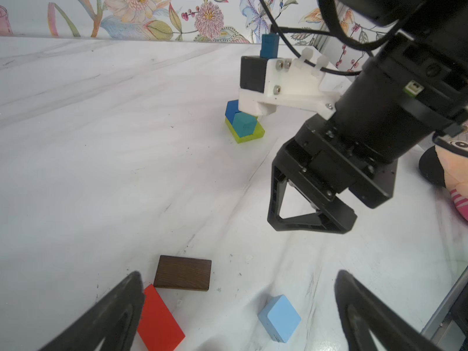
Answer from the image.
Q1. Seen in this image, does the gripper lie left or right of the red block near column 161, row 334?
A1. right

Q2. Is the gripper currently left of the light-blue cube near column 280, row 318? Answer yes or no.
A2. yes

Q3. Assess: does a 1 inch forward motion of the gripper take the fingertips past the red block near column 161, row 334? Answer yes or no.
A3. no

Q4. Does a forward move of 1 inch leave the gripper's fingertips short of the light-blue cube near column 280, row 318? Answer yes or no.
A4. yes

